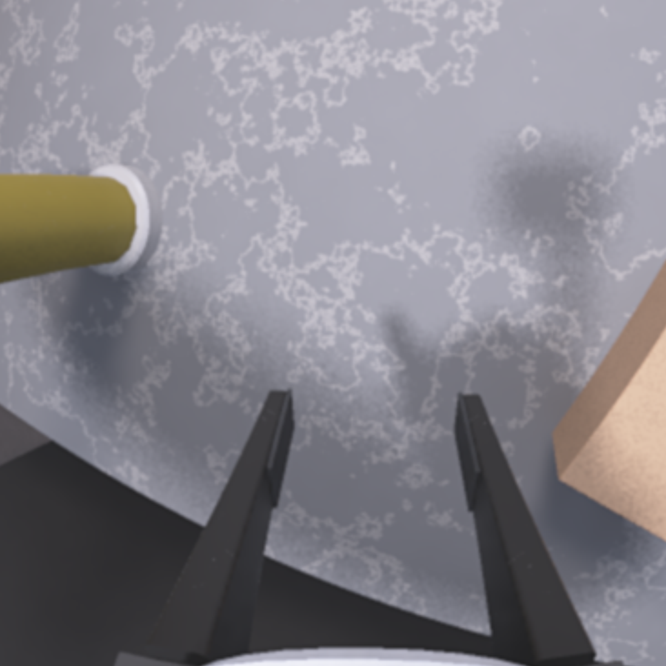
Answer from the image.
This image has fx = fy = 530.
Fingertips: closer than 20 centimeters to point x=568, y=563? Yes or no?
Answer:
no
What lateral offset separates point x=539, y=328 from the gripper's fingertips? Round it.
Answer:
right by 4 inches
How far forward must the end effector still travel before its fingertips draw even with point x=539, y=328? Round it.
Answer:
about 6 inches
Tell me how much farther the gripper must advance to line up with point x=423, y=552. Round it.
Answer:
about 5 inches
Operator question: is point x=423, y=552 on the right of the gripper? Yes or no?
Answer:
yes
